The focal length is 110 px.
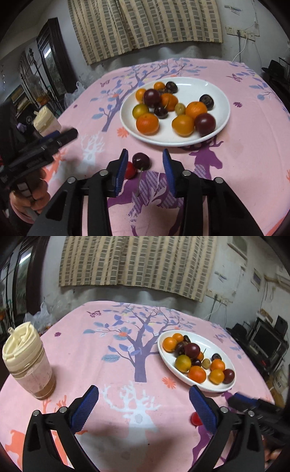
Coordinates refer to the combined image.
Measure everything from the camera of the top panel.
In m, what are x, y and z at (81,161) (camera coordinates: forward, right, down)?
(0.218, -0.151, 0.087)

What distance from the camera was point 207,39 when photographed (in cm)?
57.8

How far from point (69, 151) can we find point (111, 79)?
42.8 cm

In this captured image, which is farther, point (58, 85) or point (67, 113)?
point (58, 85)

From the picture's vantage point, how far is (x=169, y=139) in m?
0.199

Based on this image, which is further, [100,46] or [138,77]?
[100,46]

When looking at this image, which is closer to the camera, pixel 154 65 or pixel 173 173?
pixel 173 173

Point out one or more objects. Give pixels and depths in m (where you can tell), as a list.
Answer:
- cup (46, 123)
- plate (215, 87): 0.238 m

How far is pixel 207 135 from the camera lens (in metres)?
0.149

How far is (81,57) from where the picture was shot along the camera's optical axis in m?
1.092

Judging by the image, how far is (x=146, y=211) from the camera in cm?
12.5

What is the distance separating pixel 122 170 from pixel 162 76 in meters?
0.400

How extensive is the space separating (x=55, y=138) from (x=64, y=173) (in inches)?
6.18

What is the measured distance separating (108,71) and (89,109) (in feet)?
3.255

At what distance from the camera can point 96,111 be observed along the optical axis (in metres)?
0.353

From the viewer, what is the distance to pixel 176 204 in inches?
4.81

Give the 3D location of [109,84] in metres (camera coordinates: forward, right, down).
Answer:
(0.491, -0.169, -0.184)

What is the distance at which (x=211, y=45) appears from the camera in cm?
67.2
